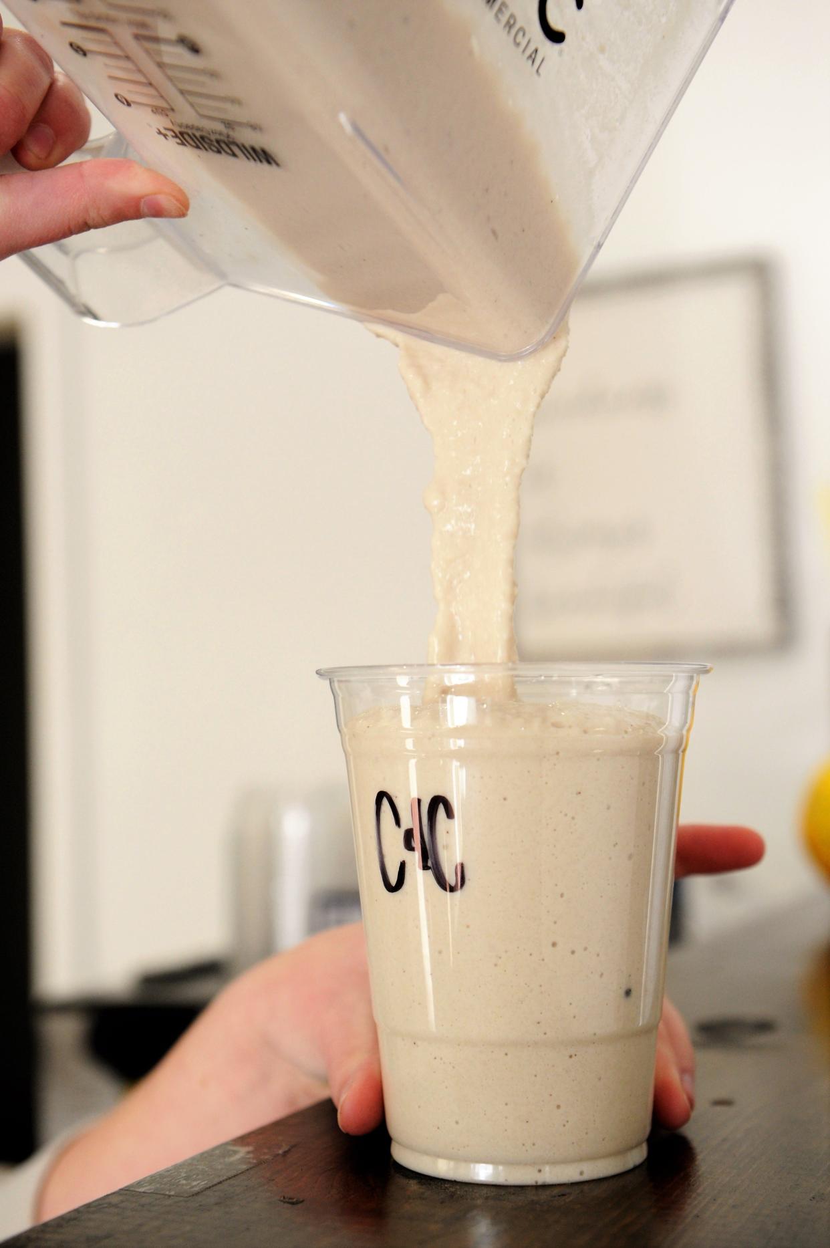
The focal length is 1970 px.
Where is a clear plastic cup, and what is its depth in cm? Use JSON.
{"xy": [514, 904], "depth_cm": 51.8}
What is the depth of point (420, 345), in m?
0.574
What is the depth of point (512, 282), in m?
0.536
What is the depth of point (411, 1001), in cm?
53.5
